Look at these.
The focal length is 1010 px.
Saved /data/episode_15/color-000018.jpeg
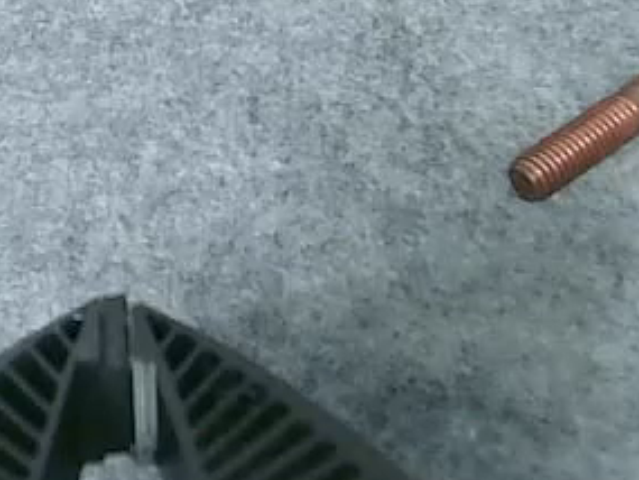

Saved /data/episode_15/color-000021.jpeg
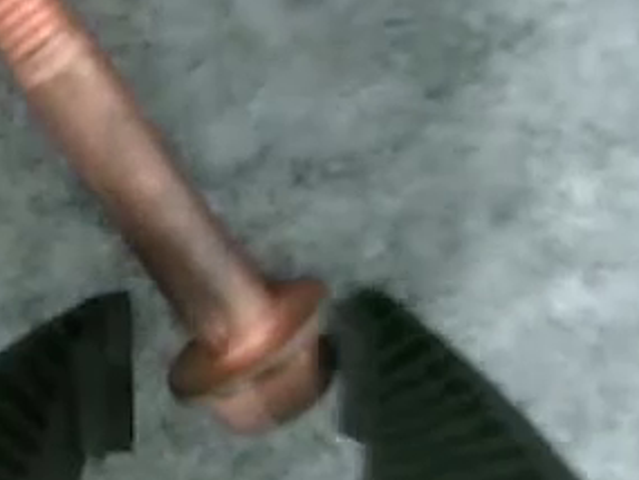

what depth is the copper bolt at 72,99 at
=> roughly 4.1 inches
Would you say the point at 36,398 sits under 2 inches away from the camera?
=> nope
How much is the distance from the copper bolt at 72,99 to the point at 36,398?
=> roughly 1.3 inches
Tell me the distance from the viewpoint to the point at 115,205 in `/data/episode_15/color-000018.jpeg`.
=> roughly 7.6 inches
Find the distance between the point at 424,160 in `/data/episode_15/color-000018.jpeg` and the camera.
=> roughly 8.1 inches
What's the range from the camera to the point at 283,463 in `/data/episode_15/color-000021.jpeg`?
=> roughly 5.3 inches
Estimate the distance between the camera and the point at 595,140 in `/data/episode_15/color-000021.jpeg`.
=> roughly 4.9 inches
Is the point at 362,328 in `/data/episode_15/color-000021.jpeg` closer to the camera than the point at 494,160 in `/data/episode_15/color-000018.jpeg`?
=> yep
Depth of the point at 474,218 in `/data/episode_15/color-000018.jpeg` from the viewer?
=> roughly 7.9 inches
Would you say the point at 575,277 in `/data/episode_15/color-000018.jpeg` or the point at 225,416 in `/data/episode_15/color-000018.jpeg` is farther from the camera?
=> the point at 575,277 in `/data/episode_15/color-000018.jpeg`
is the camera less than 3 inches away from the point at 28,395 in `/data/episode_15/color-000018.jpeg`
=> nope
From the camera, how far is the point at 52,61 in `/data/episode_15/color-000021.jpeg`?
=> roughly 4.0 inches
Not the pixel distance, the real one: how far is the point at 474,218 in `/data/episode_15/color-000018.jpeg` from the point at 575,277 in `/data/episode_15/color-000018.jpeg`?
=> roughly 0.8 inches
